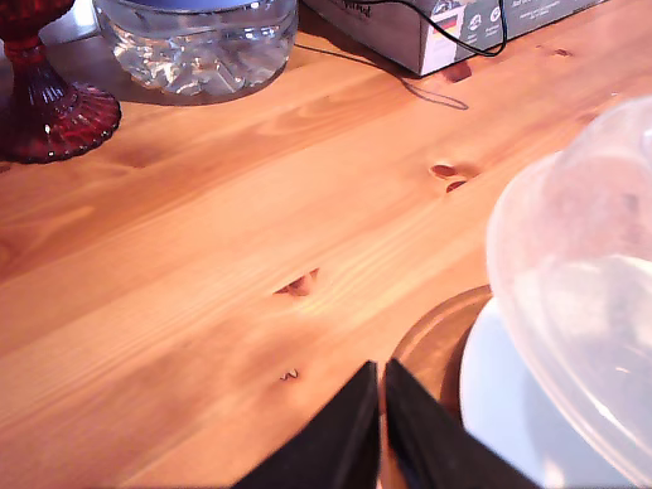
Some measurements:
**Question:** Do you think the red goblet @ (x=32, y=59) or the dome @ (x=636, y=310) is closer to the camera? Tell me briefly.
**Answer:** Should be the dome.

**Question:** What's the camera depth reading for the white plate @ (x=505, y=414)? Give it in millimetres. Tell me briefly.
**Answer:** Looks like 260 mm.

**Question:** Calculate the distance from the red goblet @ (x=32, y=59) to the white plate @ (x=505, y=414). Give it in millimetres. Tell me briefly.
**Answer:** Around 358 mm.

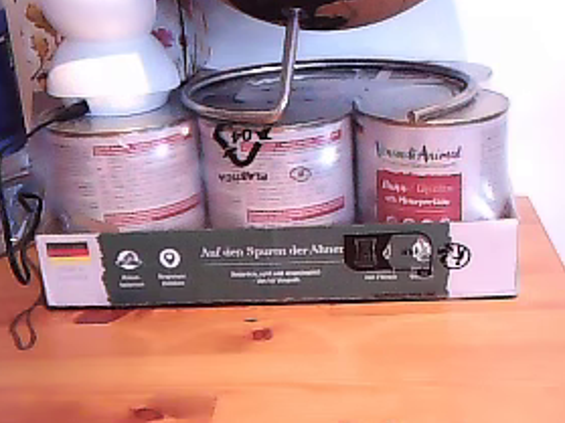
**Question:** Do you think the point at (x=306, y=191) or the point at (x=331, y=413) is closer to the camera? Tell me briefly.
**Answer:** Should be the point at (x=331, y=413).

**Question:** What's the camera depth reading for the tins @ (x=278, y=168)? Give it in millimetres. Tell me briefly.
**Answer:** Looks like 573 mm.

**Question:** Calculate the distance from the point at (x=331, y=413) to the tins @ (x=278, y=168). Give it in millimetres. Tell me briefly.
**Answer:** Around 158 mm.

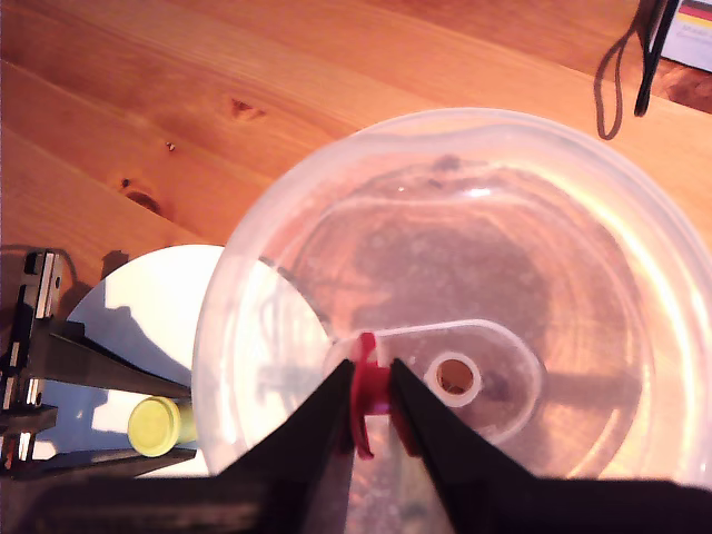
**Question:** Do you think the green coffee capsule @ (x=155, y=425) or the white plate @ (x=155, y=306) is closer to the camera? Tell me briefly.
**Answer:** Should be the green coffee capsule.

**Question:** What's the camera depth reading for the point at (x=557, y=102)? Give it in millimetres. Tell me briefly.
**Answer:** Looks like 290 mm.

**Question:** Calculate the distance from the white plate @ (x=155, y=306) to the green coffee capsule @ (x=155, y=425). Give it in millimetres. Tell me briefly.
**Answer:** Around 81 mm.

